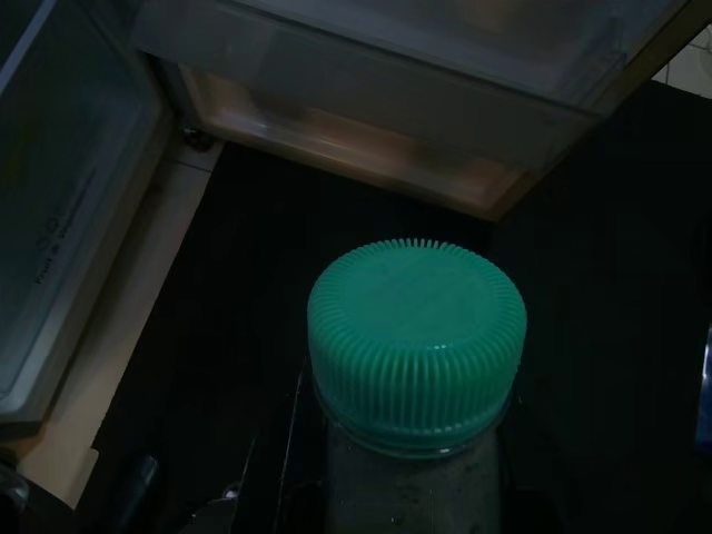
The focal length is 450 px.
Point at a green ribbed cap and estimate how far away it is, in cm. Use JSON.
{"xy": [418, 322], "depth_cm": 6.3}
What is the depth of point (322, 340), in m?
0.065
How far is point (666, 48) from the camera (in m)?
0.271
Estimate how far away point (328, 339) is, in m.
0.064
